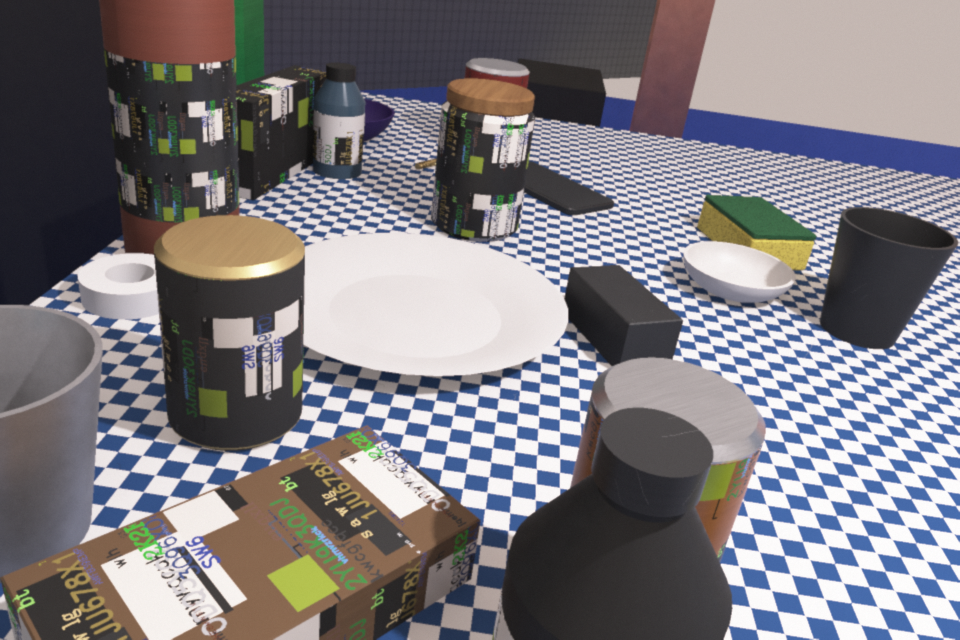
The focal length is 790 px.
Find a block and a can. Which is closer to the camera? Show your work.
Block: pixel (620, 314), depth ≈ 53.9 cm
Can: pixel (231, 329), depth ≈ 38.6 cm
Comparison: 38.6 < 53.9
Answer: can
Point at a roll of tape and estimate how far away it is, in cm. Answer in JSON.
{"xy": [116, 295], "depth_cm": 52.2}
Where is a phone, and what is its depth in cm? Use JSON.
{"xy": [563, 192], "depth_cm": 85.2}
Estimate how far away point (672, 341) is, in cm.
55.0
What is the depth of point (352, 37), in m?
4.08
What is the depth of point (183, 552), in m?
0.31
